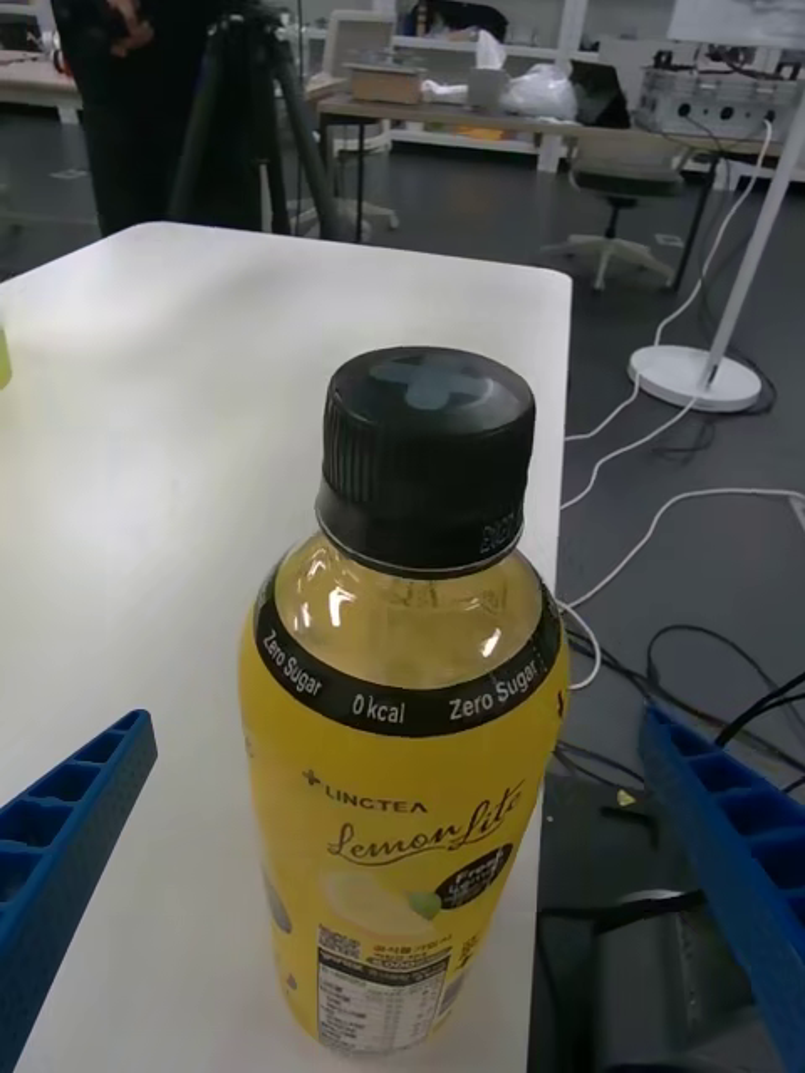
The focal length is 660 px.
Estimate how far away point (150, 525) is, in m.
0.397
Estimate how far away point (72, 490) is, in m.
0.420
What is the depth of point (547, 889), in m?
0.737
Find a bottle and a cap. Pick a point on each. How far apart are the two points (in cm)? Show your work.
Bottle: pixel (403, 701), depth ≈ 9.9 cm
Cap: pixel (410, 460), depth ≈ 8.4 cm
Difference in the image plane ≈ 3.4 cm
Depth difference = 9.9 - 8.4 = 1.5 cm
Total distance = sqrt(difference in the image plane^2 + depth difference^2) = sqrt(3.4^2 + 1.5^2) = 3.7 cm
